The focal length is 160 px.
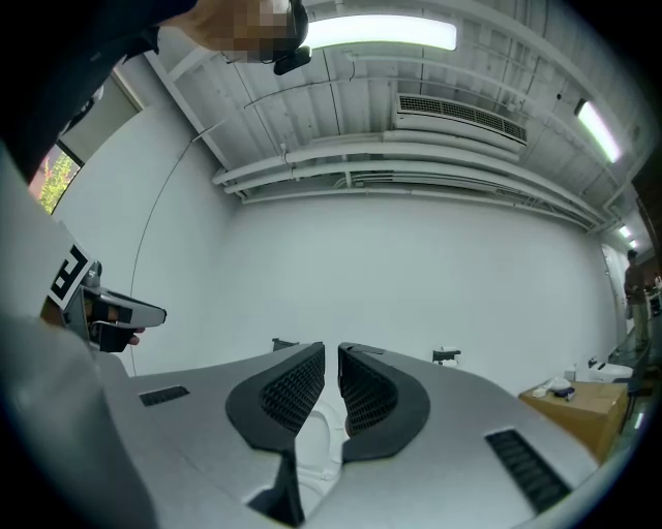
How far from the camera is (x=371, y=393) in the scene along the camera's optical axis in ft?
0.226

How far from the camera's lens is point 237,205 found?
6.111 ft

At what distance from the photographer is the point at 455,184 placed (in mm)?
1275

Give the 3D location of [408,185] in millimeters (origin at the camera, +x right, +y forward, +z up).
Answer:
(778, 1423, 855)

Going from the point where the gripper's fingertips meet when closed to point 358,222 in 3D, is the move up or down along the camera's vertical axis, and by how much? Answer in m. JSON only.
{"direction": "up", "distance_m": 0.469}

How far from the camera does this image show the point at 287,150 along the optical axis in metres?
1.171

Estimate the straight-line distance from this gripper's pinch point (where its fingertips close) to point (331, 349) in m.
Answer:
1.047

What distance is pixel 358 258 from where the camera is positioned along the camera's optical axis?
4.124 ft

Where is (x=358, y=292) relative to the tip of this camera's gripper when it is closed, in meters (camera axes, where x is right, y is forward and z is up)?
(0.194, 1.039, -0.140)

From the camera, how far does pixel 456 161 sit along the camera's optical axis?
3.380ft

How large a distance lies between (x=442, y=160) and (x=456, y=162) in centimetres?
15.3

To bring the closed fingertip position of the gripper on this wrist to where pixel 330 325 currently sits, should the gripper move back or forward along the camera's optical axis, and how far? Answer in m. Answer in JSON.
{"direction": "forward", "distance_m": 0.975}

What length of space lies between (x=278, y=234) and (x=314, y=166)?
2.437 feet

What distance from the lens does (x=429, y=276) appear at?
3.600 feet

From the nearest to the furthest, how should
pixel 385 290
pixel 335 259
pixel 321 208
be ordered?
pixel 385 290 < pixel 335 259 < pixel 321 208

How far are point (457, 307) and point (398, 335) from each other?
50.8cm

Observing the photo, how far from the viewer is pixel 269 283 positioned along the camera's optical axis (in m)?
1.305

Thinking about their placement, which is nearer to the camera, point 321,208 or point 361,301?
point 361,301

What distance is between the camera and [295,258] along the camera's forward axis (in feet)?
4.462

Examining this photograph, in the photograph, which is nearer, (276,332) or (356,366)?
(356,366)

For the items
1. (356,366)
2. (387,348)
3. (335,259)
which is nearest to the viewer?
(356,366)

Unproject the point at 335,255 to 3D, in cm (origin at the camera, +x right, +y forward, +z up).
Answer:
(1.9, 130.5, 9.7)

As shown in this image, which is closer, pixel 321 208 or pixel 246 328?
pixel 246 328

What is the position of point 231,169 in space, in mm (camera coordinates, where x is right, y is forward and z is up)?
(-1164, 1414, 1110)

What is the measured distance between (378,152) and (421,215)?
2.294 feet

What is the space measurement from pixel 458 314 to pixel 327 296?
1008mm

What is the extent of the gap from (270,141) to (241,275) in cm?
144.0
